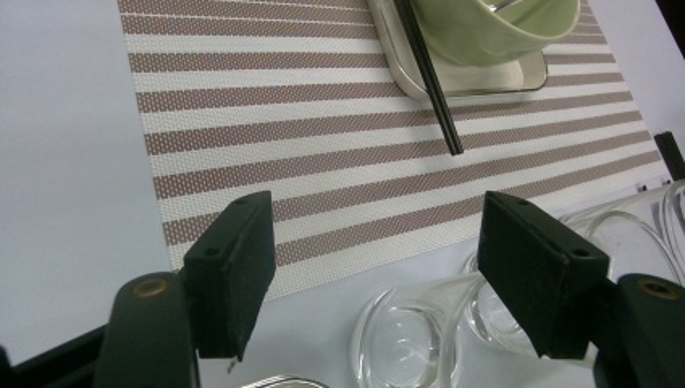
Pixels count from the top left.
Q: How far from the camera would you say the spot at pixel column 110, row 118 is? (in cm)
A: About 16.6 cm from the camera.
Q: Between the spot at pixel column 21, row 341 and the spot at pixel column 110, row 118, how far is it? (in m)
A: Straight line: 0.099 m.
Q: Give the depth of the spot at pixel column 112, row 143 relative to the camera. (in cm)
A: Estimated at 16.3 cm.
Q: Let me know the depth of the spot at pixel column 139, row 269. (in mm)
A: About 154 mm from the camera.
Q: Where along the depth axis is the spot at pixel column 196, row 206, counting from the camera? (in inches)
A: Close to 6.7 in.
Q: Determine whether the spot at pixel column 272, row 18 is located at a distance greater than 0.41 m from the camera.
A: No
